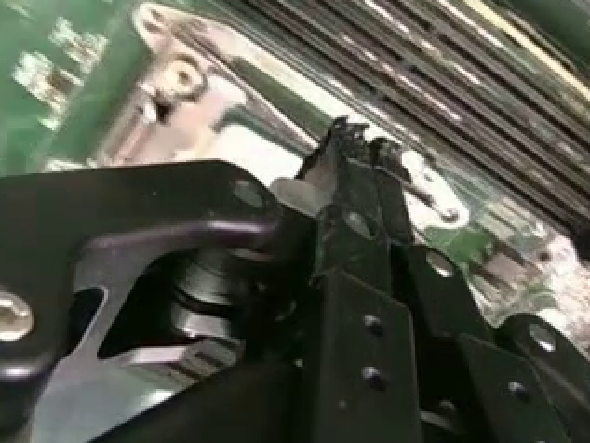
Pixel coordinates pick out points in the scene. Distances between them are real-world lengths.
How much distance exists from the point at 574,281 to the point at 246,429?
0.540ft

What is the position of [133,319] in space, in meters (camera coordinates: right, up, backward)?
(-0.023, -0.014, -0.106)

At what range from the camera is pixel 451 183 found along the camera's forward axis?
0.197 meters

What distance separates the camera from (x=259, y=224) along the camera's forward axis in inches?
4.18

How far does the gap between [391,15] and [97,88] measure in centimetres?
7.6

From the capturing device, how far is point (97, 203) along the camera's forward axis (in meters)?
0.091

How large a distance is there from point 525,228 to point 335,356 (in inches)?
5.39

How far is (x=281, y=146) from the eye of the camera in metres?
0.187

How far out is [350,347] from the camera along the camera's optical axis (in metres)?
0.086

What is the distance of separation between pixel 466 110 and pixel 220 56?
0.061 meters

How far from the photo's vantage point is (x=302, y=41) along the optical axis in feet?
0.570

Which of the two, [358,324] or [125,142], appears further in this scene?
[125,142]

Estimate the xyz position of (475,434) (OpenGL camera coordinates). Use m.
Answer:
(0.021, -0.025, -0.087)

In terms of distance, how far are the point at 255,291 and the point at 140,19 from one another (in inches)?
3.58

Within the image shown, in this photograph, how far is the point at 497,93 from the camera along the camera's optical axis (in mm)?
180

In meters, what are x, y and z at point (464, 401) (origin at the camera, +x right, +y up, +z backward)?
(0.021, -0.022, -0.092)

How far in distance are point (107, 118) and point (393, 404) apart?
0.137 m

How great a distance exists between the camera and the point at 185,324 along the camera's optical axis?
10.8cm

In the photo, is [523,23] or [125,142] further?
[125,142]

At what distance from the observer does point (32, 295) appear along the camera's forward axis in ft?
0.244

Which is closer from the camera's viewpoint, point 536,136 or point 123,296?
point 123,296

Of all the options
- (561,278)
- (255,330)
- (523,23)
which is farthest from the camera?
(561,278)

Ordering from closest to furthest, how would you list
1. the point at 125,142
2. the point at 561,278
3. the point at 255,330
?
the point at 255,330 < the point at 125,142 < the point at 561,278
